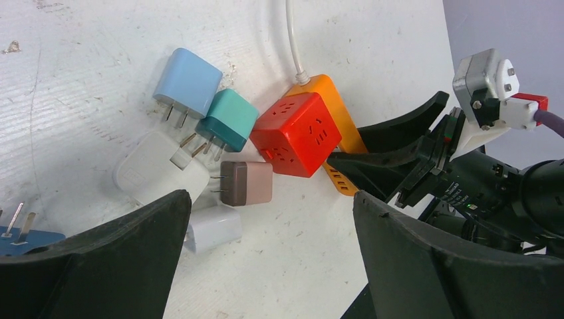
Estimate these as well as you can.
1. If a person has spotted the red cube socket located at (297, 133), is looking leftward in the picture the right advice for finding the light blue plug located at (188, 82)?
yes
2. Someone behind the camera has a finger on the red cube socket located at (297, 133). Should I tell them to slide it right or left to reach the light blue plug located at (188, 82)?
left
